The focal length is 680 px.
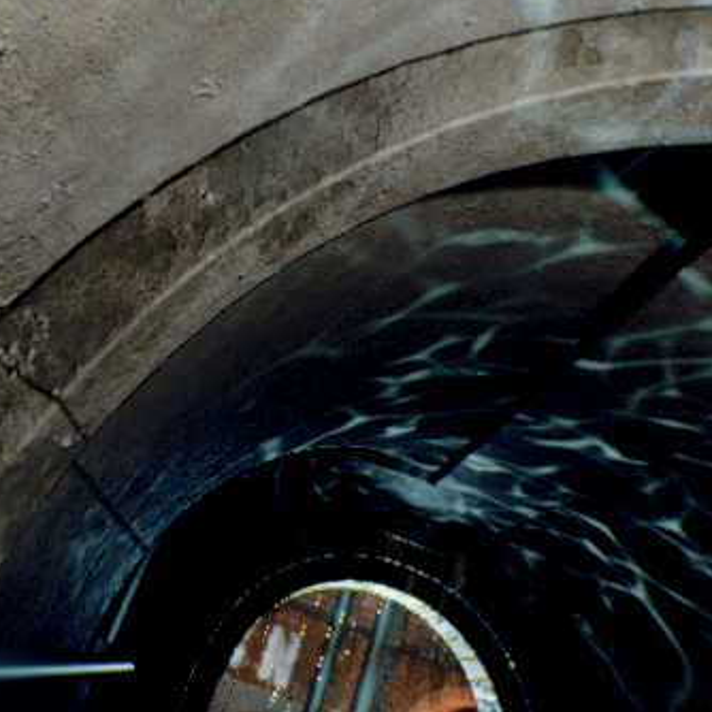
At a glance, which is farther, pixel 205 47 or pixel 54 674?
pixel 54 674

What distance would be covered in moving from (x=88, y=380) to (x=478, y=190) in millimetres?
1582

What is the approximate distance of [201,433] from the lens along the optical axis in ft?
10.1

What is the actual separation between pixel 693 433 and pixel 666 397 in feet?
1.29

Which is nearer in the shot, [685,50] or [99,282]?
[99,282]

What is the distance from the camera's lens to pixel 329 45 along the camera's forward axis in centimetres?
145

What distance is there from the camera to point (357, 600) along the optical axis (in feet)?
72.9

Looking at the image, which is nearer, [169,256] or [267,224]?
[169,256]

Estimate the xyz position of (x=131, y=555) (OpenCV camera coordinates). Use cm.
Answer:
(-119, 104, 344)

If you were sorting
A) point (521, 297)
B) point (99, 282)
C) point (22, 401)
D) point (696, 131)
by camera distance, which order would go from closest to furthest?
point (22, 401) < point (99, 282) < point (696, 131) < point (521, 297)

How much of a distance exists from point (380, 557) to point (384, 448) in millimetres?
3122

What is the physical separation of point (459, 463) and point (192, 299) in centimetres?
422

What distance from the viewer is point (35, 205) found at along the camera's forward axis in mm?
1127

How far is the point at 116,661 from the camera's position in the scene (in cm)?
356

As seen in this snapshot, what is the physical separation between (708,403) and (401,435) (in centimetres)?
208

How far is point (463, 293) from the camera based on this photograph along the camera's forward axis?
313 cm

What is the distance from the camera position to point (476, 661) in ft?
26.5

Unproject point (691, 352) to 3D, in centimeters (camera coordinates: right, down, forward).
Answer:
(142, -2, 329)

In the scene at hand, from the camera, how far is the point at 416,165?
1651 mm

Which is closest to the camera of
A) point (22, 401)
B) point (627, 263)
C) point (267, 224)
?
point (22, 401)

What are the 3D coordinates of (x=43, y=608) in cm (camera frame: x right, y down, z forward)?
(-119, 96, 244)

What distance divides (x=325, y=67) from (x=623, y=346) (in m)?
2.34

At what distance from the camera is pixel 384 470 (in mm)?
6097
